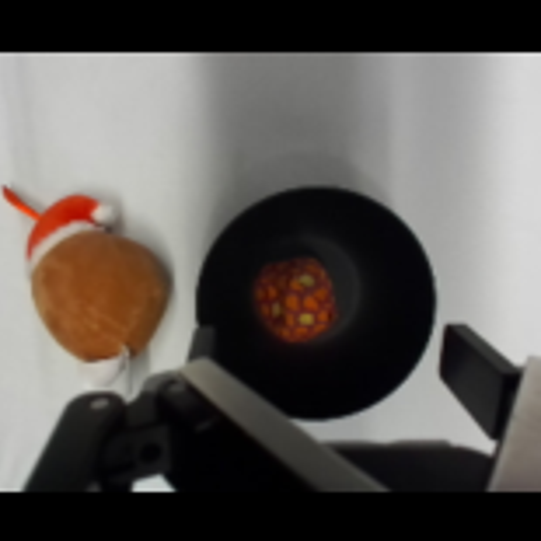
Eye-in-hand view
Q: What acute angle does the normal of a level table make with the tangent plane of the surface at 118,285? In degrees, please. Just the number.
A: 65
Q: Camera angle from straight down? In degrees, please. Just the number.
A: 9
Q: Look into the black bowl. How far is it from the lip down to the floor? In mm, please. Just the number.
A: 54
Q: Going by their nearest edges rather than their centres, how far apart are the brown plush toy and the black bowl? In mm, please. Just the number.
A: 24
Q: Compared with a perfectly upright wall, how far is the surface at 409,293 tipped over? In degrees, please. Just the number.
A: 27
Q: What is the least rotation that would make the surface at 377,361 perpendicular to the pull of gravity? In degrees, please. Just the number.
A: 56
